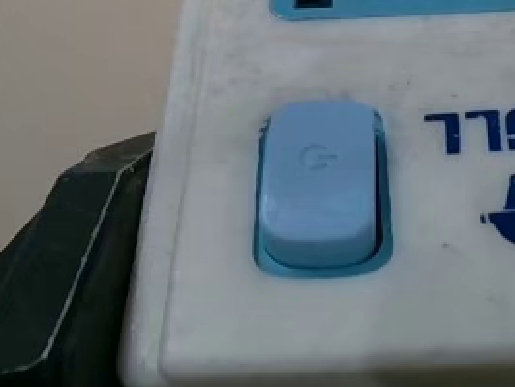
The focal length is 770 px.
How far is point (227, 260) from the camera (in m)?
0.07
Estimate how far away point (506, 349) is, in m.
0.06
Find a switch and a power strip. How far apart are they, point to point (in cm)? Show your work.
Switch: pixel (320, 211), depth: about 6.7 cm
Power strip: pixel (436, 258), depth: about 6.6 cm
Offset across the image: about 1.1 cm
Depth offset = 6.7 - 6.6 = 0.1 cm
Total distance = sqrt(offset across the image^2 + depth offset^2) = sqrt(1.1^2 + 0.1^2) = 1.1 cm
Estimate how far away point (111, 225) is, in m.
0.07
